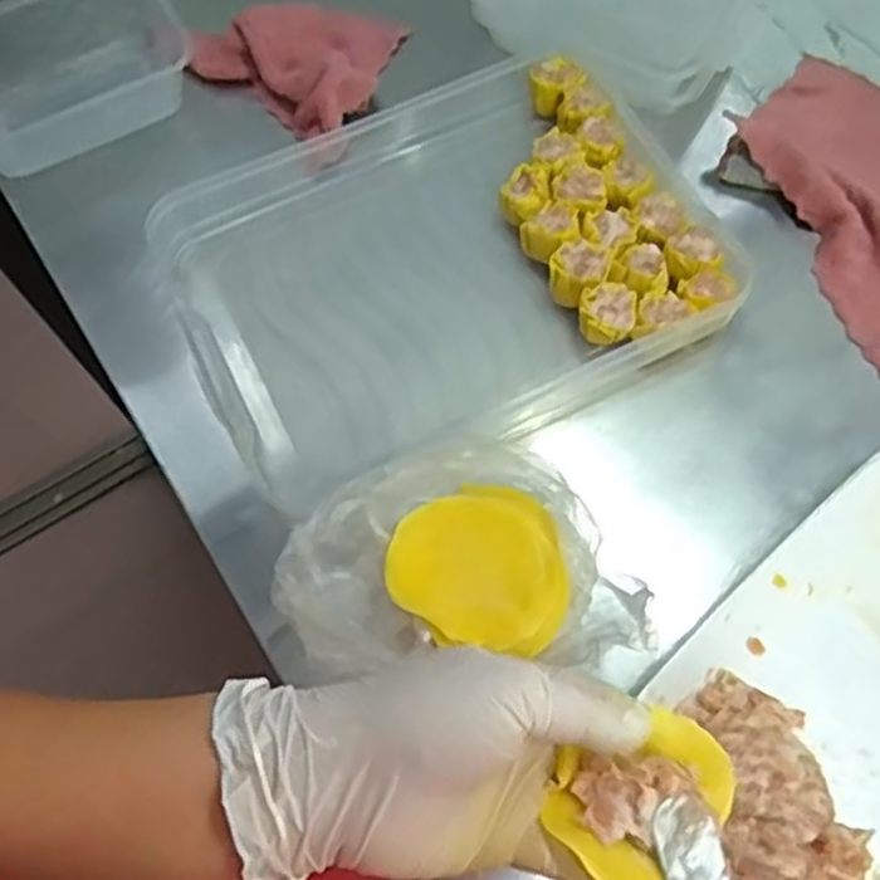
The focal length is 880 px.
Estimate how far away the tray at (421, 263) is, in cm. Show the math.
Edges: (199, 385), (692, 190)
Physical size ≈ 33.0 cm
Size in pixels = √((692 − 199)² + (385 − 190)²) = 530 px
Distance = focal length × physical size / size in pixels = 880 × 33.0 / 530 = 54.8 cm
